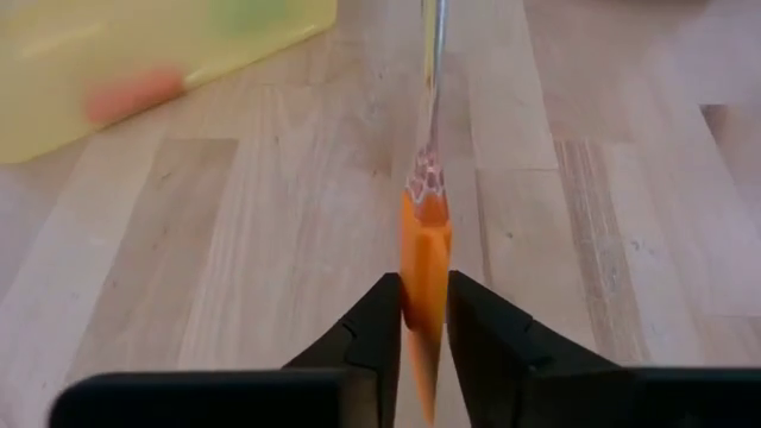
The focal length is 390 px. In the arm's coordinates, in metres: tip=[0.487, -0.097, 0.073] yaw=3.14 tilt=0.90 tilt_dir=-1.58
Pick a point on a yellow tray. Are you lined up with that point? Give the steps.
Yellow tray: pixel (101, 57)
Spot straight below the gripper: (419, 285)
Error right in the picture ≈ -0.176 m
Error up in the picture ≈ 0.157 m
Picture right, in the arm's axes = (cos(yaw), sin(yaw)) = (cos(3.14), sin(3.14)) = (-1.000, 0.002)
Picture up, in the arm's axes = (-sin(yaw), cos(yaw)) = (-0.002, -1.000)
Move = error right * picture right + error up * picture up = -0.176 * (-1.000, 0.002) + 0.157 * (-0.002, -1.000) = (0.176, -0.157) m
Target = tip + move = (0.487, -0.097) + (0.176, -0.157) = (0.663, -0.254) m
Length of the move = sqrt(0.176^2 + (-0.157)^2) = 0.236 m
Lined up (within 0.02 m)? 0.236 >= 0.02, so no
